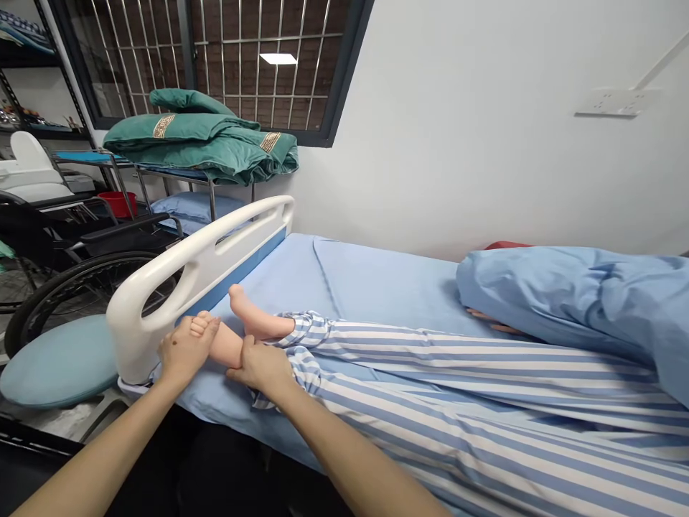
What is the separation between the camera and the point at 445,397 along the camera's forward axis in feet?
1.639

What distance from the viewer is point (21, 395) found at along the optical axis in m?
0.259

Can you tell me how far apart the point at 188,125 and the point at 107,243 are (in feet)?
2.415

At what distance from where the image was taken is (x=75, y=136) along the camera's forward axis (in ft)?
3.470

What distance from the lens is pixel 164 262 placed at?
11.37 inches

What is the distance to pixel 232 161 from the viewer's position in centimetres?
78.2

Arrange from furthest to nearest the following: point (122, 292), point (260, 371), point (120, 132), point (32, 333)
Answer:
1. point (120, 132)
2. point (32, 333)
3. point (260, 371)
4. point (122, 292)

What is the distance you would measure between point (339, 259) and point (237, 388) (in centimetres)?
63.9

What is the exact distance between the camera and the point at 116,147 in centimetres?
82.1

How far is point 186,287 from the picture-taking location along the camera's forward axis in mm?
368

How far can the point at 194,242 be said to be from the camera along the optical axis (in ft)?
1.144

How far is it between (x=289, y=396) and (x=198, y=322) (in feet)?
0.628

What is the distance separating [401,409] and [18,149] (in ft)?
6.125

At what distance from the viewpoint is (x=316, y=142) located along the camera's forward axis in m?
1.194

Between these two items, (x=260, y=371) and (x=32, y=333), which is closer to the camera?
(x=260, y=371)

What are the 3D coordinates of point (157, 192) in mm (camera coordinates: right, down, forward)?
(-1473, -716, 1422)

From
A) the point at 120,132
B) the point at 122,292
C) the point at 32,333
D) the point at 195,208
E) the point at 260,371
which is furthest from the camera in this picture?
the point at 195,208

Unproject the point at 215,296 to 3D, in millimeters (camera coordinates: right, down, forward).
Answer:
(-305, 123, 473)

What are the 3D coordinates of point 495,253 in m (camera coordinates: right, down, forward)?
(0.392, -0.020, 0.799)

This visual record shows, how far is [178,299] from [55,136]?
2.116m

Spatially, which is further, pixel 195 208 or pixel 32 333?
pixel 195 208

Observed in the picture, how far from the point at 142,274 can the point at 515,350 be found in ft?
2.252

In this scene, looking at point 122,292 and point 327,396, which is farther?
point 327,396
